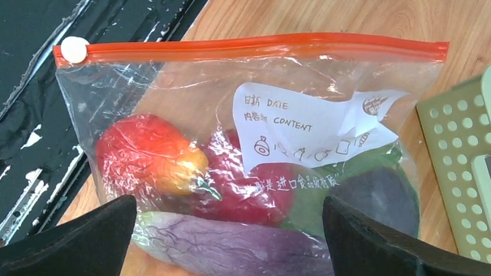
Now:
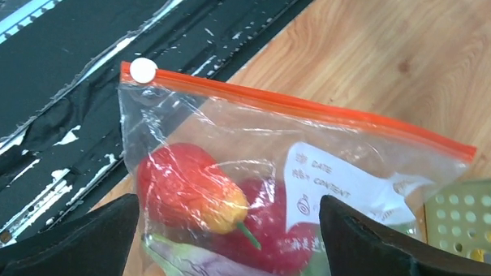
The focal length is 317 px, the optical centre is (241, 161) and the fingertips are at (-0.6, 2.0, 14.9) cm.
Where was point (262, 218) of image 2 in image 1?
[219, 169]
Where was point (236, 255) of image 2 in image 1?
[201, 211]
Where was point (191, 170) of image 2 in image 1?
[142, 138]
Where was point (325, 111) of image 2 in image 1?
[261, 42]
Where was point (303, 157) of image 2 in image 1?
[255, 97]
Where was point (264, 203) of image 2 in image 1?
[220, 153]
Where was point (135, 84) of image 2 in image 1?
[71, 66]
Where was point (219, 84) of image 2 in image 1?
[149, 44]
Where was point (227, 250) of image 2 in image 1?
[192, 208]
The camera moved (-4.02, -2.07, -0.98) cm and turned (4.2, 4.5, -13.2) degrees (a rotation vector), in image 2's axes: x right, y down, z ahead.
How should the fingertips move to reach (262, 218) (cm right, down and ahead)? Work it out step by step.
Same point in image 1: (219, 169)
Lens distortion: small
With the camera's turn undone = (219, 169) rotated by (-4.2, -4.5, 13.2) degrees = (190, 184)
Parallax in x = 190 - 262 = -72 px
Pixels from centre = 190 - 241 = -51 px
Depth = (focal length * move right - pixels from centre * move ahead) / parallax = (317 * (-4.02) - (-51) * (-0.98)) / (-72) = (-1274.34 - 49.98) / (-72) = -1324.32 / (-72) = 18.4 cm
Right of the camera = (x - centre x) * depth / focal length = (262 - 241) * 18.4 / 317 = 1.2 cm
Down from the camera = (y - centre y) * depth / focal length = (218 - 161) * 18.4 / 317 = 3.3 cm
Offset = (right, down, depth) - fingertips = (1.2, 3.3, 18.4) - (-0.6, 2.0, 14.9) = (1.8, 1.3, 3.5) cm
Between the fingers? no
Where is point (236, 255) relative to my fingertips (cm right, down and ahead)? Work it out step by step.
Same point in image 1: (201, 211)
Lens distortion: small
With the camera's turn undone = (201, 211) rotated by (-4.2, -4.5, 13.2) degrees = (161, 222)
Parallax in x = 161 - 236 = -75 px
Pixels from centre = 161 - 241 = -80 px
Depth = (focal length * move right - pixels from centre * move ahead) / parallax = (317 * (-4.02) - (-80) * (-0.98)) / (-75) = (-1274.34 - 78.4) / (-75) = -1352.74 / (-75) = 18.0 cm
Right of the camera = (x - centre x) * depth / focal length = (236 - 241) * 18.0 / 317 = -0.3 cm
Down from the camera = (y - centre y) * depth / focal length = (255 - 161) * 18.0 / 317 = 5.3 cm
Offset = (right, down, depth) - fingertips = (-0.3, 5.3, 18.0) - (-0.6, 2.0, 14.9) = (0.3, 3.3, 3.1) cm
Between the fingers? no
